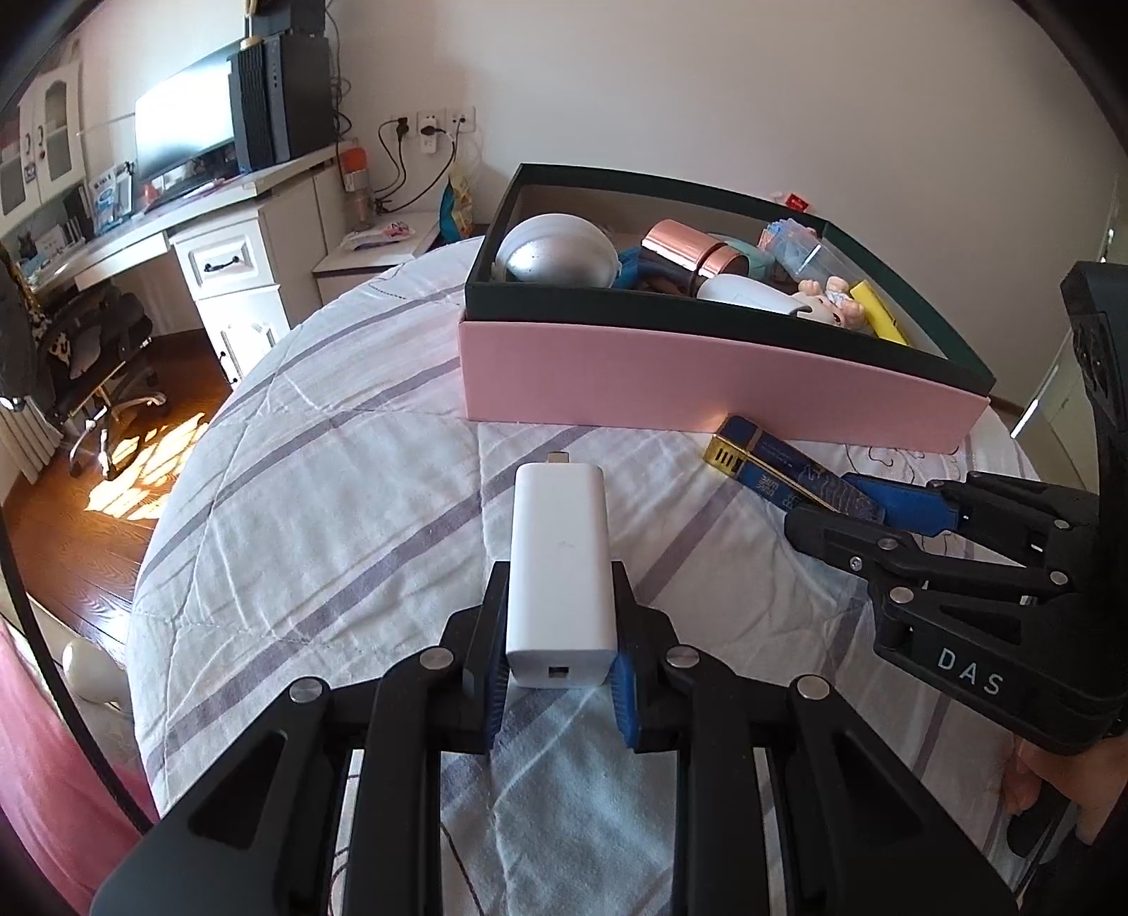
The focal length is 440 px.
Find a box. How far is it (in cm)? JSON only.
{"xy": [706, 378], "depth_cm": 15.4}
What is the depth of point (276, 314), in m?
0.831
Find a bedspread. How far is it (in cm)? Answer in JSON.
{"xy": [318, 494], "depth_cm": 13.8}
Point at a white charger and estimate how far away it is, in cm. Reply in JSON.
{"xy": [559, 571], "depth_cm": 9.1}
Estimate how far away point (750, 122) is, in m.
0.907
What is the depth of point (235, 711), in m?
0.085
